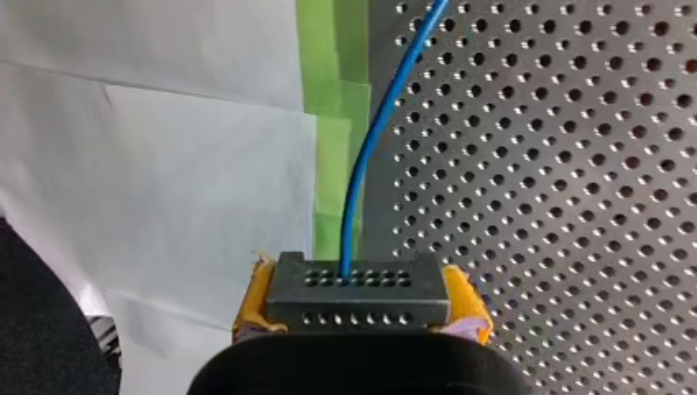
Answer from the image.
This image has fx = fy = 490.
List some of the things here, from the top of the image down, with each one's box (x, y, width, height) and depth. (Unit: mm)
- white paper sheet: [0, 0, 302, 110]; 370 mm
- green tape: [296, 0, 74, 260]; 343 mm
- white paper sheet: [0, 64, 316, 329]; 469 mm

